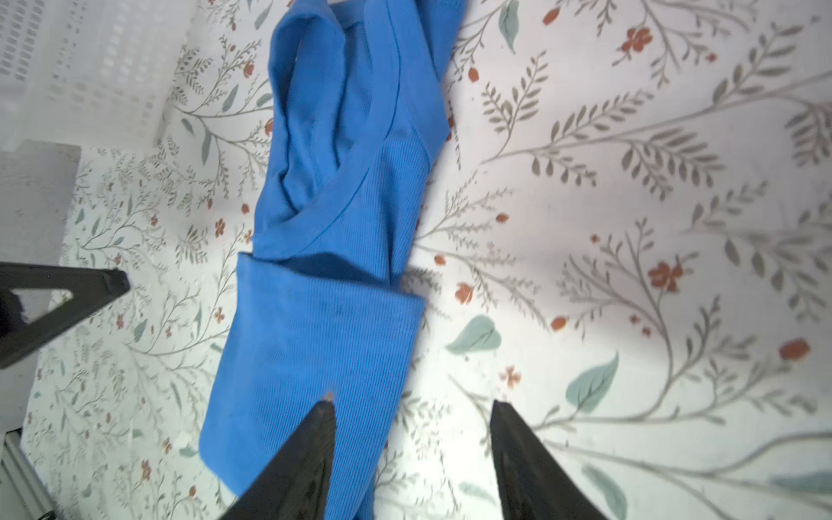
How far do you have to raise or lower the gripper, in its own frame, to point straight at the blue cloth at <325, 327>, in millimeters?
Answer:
35 mm down
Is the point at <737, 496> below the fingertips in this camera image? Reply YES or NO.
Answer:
YES
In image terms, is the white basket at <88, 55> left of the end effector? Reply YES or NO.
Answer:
YES
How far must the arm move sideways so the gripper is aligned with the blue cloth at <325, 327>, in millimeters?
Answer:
54 mm left
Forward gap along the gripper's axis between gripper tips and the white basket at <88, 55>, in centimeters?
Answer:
about 26.7 cm
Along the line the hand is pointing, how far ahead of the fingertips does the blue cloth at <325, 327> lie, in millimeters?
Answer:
about 83 mm
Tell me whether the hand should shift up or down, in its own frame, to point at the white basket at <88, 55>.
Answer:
up
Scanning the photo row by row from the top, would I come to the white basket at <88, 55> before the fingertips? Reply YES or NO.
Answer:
YES
